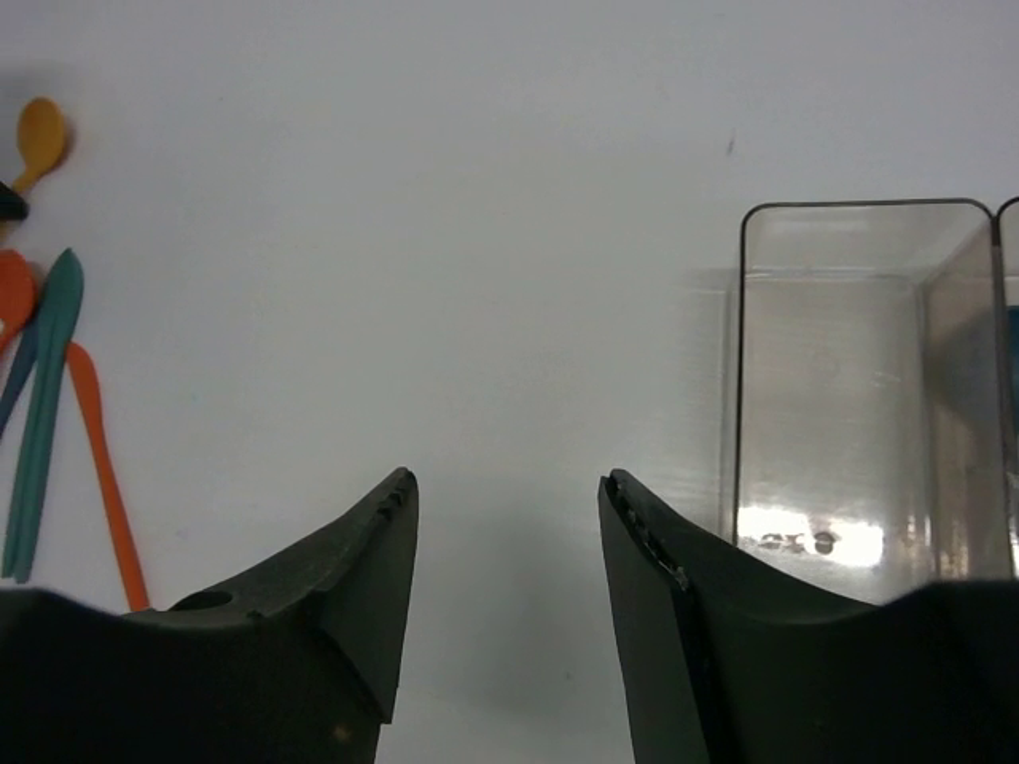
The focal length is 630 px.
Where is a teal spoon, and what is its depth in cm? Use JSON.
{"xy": [66, 285], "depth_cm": 35.8}
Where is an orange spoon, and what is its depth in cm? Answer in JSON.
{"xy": [83, 370], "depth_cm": 34.3}
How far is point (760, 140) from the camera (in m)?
0.283
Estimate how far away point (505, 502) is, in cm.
27.1
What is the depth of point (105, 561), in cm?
31.2
